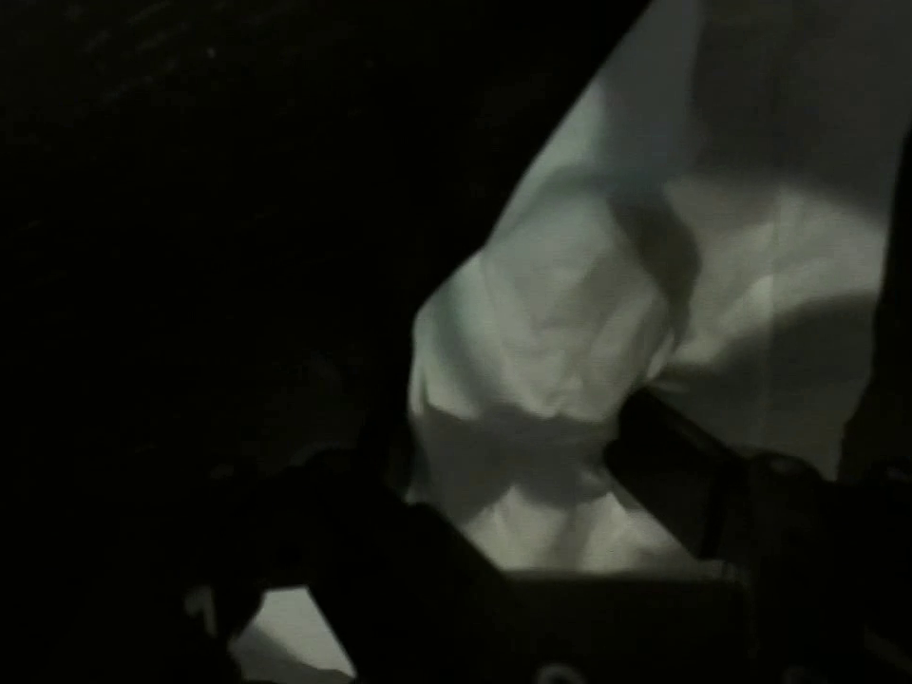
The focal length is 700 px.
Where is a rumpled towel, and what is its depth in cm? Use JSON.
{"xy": [567, 333], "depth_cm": 13.3}
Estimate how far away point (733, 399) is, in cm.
14.3
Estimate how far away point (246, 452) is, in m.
0.171
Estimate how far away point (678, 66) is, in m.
0.106
